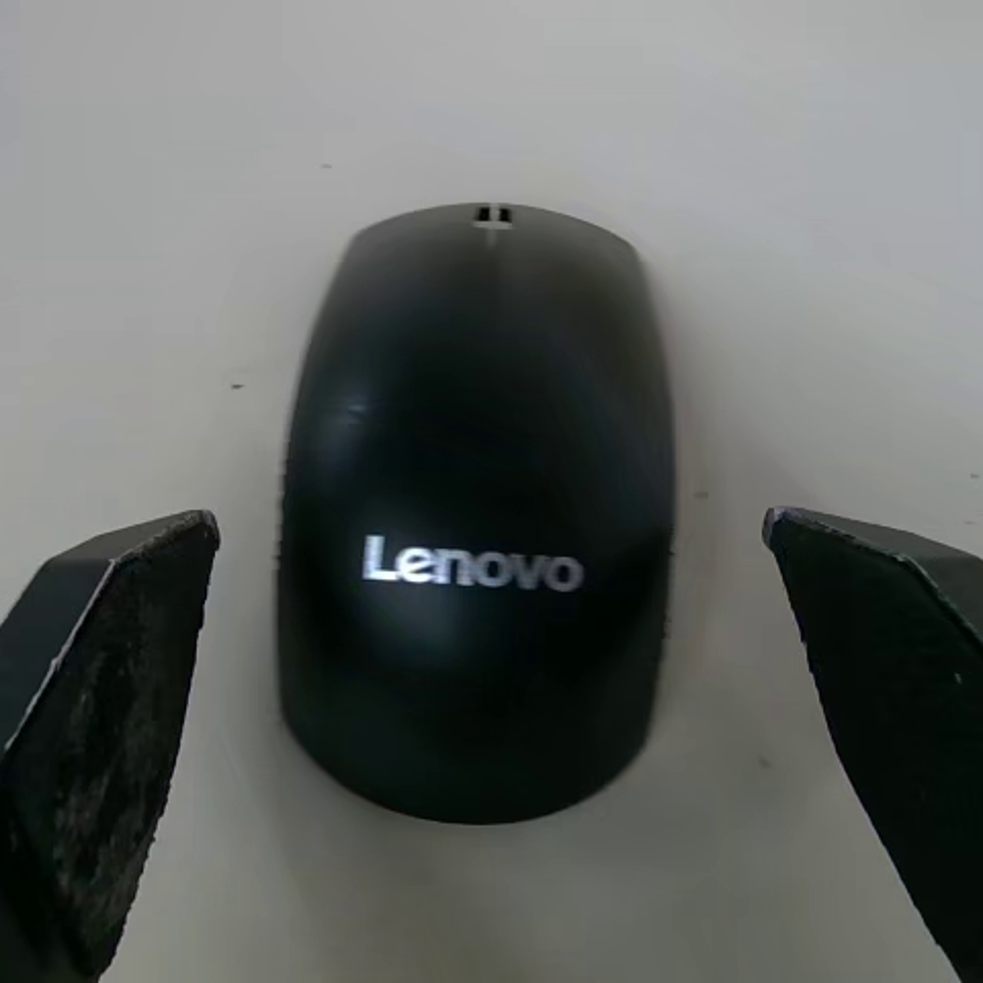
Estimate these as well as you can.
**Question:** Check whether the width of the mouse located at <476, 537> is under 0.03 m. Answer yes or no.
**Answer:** no

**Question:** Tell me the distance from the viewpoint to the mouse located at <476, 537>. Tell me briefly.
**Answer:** It's about 0.098 m away.

